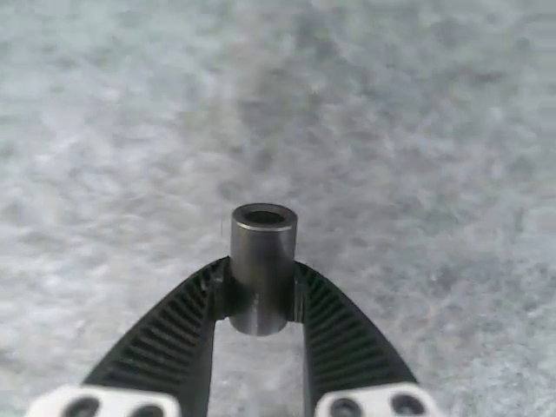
Prompt: How wide is the dark sleeve from the gripper's point of view?
Response: I'd estimate 1.8 cm.

Prompt: From the image, estimate how long the dark sleeve really is.
Response: Around 3.9 cm long.

Prompt: How far away from the viewer does the dark sleeve sit?
Response: About 10.6 cm from the camera.

